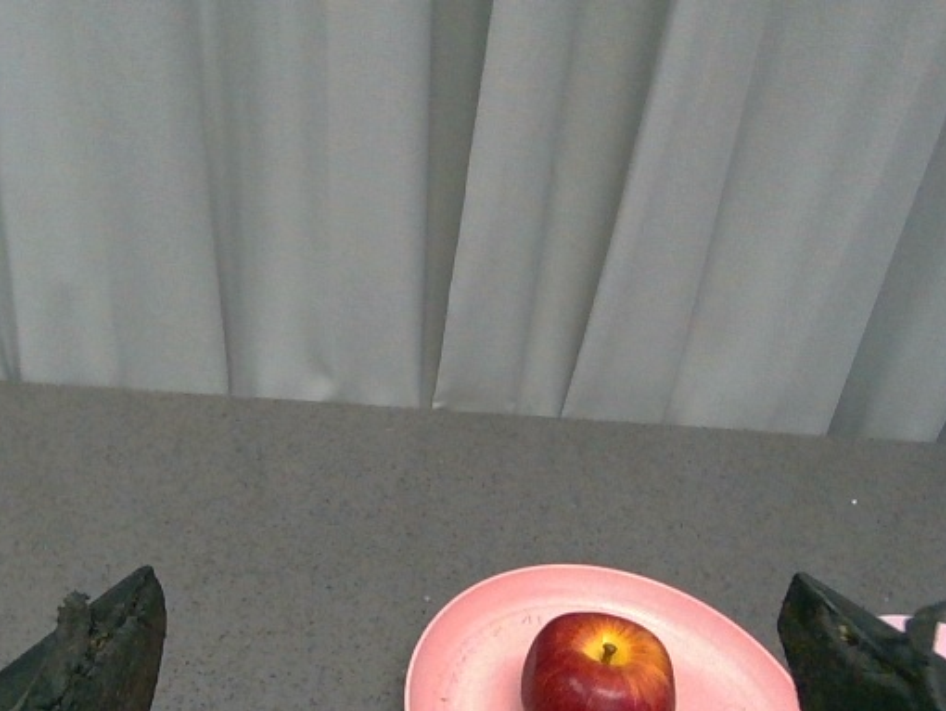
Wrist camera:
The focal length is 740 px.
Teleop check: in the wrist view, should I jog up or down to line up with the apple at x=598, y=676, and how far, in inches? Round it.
8 down

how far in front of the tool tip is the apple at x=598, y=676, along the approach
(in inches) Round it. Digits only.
7

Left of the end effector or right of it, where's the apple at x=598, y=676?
right

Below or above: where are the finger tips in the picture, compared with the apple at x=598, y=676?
above

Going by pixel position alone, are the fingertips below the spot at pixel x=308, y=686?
no

